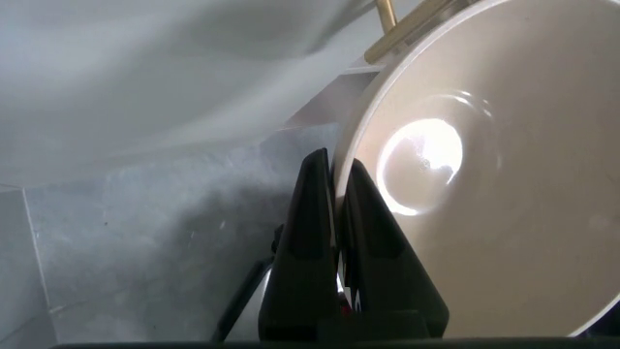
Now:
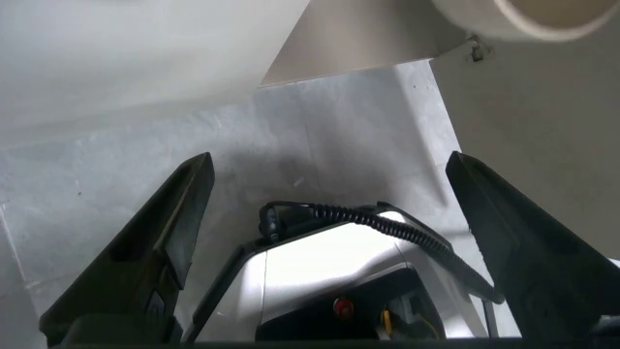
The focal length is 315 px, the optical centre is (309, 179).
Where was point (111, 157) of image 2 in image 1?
[136, 191]
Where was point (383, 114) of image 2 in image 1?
hidden
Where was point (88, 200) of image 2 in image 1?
[113, 229]
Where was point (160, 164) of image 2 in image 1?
[178, 197]
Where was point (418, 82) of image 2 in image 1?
hidden
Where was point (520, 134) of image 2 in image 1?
hidden
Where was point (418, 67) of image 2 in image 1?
hidden
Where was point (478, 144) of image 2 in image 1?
hidden
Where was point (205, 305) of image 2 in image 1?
[230, 314]
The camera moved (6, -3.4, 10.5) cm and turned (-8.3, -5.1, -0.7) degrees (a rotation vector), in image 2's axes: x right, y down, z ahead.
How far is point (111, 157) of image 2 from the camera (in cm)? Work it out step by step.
In image 1: (136, 191)
Lens distortion: small
With the camera's turn undone = (136, 191) rotated by (8.3, 5.1, 0.7) degrees = (170, 144)
Disparity in x = 170 - 111 = 59 px
Pixels from centre = 170 - 309 = -139 px
Depth = (focal length * move right - pixels from centre * move ahead) / disparity = (315 * 6 - (-139) * 10.5) / 59 = (1890 - (-1459.5)) / 59 = 3349.5 / 59 = 56.8 cm
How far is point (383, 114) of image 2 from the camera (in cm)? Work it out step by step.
In image 1: hidden, so can't triangulate
Depth by eye: about 73.3 cm
